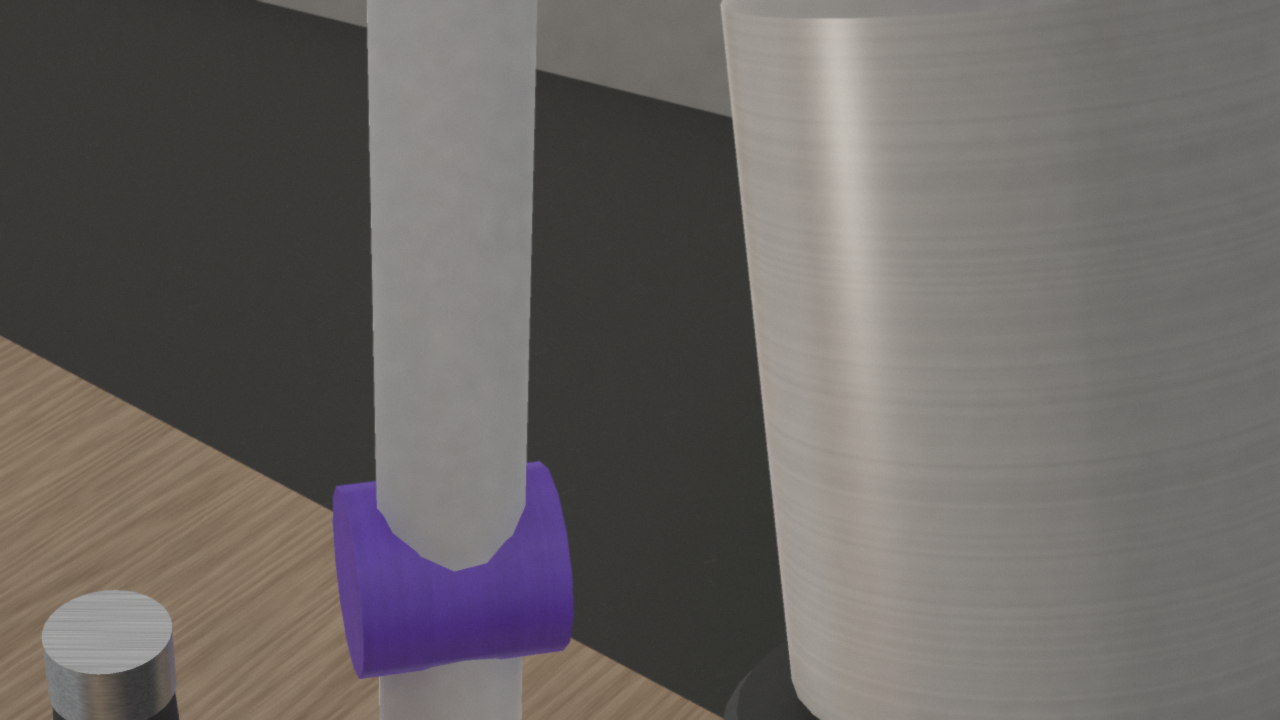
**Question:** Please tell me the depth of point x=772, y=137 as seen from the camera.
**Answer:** 9.2 inches

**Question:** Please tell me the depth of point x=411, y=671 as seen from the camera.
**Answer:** 28.2 inches

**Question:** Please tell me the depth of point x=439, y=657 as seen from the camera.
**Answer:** 27.8 inches

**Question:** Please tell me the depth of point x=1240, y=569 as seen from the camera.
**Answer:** 9.2 inches

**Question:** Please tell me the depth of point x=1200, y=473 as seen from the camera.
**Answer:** 9.0 inches

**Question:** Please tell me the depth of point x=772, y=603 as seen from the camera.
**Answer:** 92.9 inches

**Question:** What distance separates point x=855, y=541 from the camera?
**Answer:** 9.4 inches

